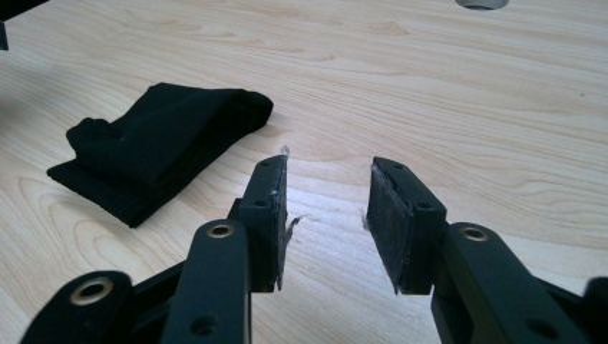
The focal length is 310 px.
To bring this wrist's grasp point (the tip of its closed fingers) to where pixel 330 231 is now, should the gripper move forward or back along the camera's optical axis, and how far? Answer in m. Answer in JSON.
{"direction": "forward", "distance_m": 0.059}

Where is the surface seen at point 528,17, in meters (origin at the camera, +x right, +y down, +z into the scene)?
(0.207, -0.142, 0.282)

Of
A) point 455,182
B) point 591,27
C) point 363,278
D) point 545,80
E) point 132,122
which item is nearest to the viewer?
point 363,278

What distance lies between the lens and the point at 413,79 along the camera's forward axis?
245mm

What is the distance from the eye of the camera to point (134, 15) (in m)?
0.384

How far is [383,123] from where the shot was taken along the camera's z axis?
0.218 m

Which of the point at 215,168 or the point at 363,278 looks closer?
the point at 363,278

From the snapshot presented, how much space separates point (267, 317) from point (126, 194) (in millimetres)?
110

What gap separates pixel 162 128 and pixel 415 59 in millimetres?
206

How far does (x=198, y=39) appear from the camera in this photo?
12.81 inches

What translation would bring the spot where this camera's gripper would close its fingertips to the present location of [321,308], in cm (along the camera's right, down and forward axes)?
(0.0, 5.6, 3.4)

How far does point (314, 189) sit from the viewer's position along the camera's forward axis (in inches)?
7.47

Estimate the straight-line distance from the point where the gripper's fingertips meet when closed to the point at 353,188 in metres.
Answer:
0.078

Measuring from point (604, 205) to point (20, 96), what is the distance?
0.459 m

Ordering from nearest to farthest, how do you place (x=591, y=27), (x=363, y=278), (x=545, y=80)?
(x=363, y=278) < (x=545, y=80) < (x=591, y=27)

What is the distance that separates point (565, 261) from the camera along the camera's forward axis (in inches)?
5.80

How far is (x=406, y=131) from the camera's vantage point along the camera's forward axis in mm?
211

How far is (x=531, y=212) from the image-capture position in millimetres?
165

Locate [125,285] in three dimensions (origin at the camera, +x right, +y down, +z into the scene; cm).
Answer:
(-3.3, 2.1, 5.8)

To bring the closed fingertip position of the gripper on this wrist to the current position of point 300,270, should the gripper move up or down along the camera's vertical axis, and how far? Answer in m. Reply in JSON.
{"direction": "down", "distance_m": 0.042}

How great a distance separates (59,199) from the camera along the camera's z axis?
20.9cm

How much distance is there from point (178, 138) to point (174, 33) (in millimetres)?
218

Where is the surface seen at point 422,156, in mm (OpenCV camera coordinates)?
(75, -10, 196)

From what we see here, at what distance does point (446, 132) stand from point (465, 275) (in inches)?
6.51

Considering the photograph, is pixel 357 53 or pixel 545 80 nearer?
pixel 545 80

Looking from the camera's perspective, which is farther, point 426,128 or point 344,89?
point 344,89

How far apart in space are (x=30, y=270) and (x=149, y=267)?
0.073 metres
